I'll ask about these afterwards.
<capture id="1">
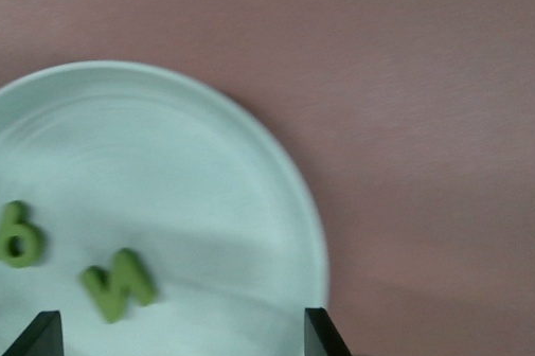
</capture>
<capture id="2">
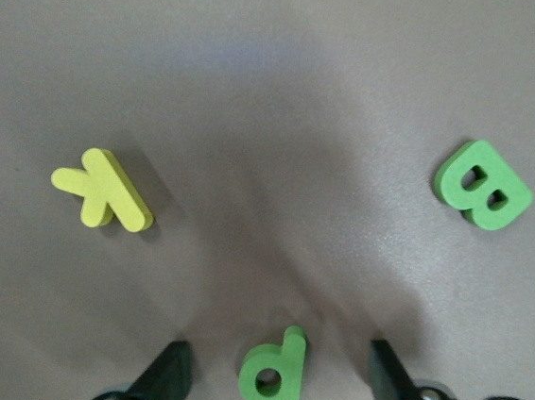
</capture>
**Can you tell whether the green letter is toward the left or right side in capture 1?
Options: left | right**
left

